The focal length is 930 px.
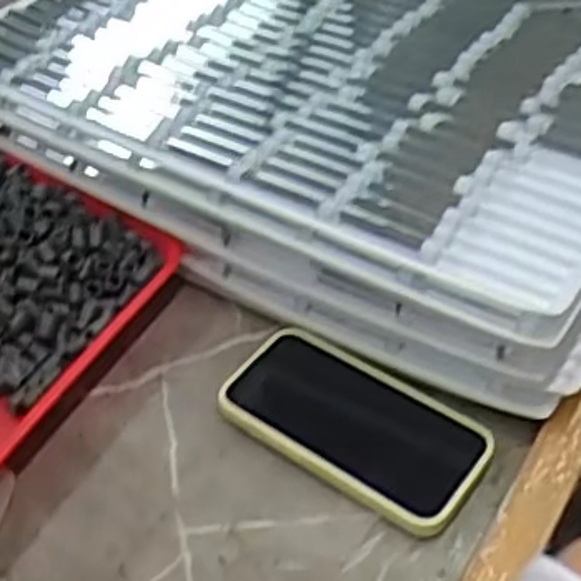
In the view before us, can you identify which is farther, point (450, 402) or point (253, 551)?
point (450, 402)

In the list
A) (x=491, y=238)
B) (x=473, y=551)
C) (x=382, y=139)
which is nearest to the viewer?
(x=473, y=551)

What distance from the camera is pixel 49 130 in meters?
0.637

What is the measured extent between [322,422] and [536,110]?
255 millimetres

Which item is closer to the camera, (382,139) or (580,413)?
(580,413)

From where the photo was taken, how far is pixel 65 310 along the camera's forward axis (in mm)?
601

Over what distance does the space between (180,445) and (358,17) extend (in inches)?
15.32

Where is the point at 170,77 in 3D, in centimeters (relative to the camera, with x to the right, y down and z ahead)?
(-8.6, -15.3, 66.3)

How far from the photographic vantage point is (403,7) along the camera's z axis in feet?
2.458

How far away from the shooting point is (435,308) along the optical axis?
1.734 feet

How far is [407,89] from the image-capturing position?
654 mm

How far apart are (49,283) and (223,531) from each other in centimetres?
20.4

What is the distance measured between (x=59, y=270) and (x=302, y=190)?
0.171m

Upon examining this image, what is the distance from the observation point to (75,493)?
525 millimetres

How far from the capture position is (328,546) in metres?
0.501

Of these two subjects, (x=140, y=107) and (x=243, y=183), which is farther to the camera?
(x=140, y=107)

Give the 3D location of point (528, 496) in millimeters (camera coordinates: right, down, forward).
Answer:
(123, 107, 495)

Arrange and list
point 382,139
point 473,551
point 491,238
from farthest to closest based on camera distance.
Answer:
point 382,139 → point 491,238 → point 473,551

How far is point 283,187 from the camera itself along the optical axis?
56.8 cm

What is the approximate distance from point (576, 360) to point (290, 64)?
11.52 inches

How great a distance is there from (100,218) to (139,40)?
0.495ft

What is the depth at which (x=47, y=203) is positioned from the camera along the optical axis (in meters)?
0.624

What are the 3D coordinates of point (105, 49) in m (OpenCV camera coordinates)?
(-0.136, -0.178, 0.675)
